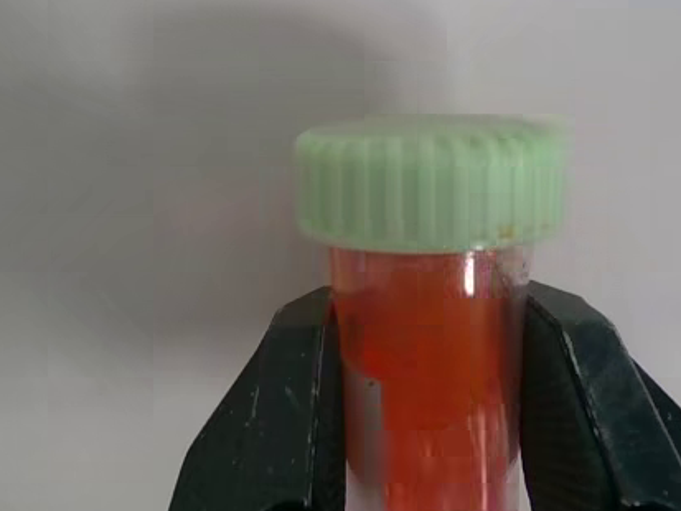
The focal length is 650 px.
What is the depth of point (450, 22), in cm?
10.6
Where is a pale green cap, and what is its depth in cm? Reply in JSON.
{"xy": [399, 183], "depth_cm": 7.1}
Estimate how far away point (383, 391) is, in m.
0.079
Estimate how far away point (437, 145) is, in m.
0.070
